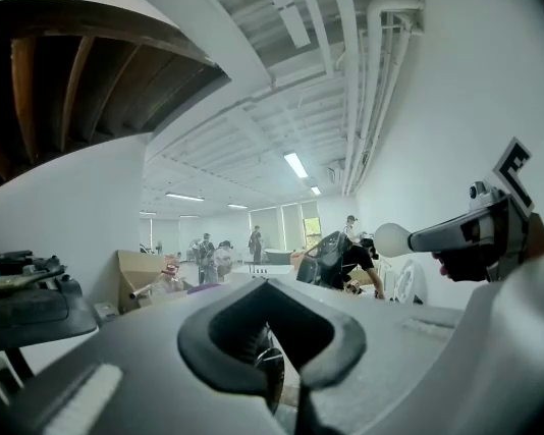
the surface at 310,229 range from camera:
538 centimetres
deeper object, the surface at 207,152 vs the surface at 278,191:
the surface at 278,191
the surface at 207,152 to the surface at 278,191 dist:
311 centimetres
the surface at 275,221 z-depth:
573 centimetres
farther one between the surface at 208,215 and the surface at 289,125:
the surface at 208,215
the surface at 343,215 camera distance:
487 centimetres
